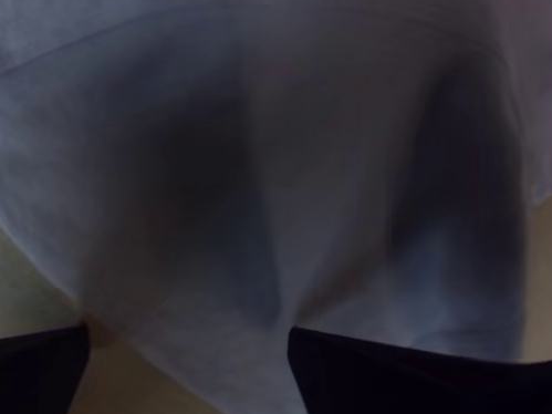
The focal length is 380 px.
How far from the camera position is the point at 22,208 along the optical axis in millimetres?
85

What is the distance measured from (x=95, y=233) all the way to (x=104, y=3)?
62mm

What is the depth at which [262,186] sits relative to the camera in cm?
10.6

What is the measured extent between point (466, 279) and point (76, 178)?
146 millimetres

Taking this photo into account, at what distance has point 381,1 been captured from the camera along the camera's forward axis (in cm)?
10.3

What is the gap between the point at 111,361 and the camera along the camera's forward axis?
0.106 metres

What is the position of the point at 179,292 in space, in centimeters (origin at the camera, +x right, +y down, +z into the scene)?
(-2.8, 2.5, 10.7)

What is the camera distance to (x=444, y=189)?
12.8cm

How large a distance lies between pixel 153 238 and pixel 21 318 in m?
0.049

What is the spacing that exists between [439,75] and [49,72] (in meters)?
0.118

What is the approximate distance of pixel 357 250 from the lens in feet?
0.403

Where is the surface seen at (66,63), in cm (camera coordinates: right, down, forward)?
(-5.0, -3.7, 8.1)

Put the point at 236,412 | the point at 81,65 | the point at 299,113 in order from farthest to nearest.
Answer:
the point at 236,412, the point at 299,113, the point at 81,65

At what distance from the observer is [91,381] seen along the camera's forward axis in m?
0.105

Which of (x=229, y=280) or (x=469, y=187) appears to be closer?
(x=229, y=280)

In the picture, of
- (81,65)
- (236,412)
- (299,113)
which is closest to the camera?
(81,65)

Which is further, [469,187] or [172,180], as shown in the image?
[469,187]

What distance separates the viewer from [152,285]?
103 mm

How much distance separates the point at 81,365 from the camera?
0.094 meters

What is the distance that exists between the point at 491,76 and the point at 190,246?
0.416 ft

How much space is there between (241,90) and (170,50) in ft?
0.069

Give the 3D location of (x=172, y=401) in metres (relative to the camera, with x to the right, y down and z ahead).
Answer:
(-0.034, 0.067, 0.117)
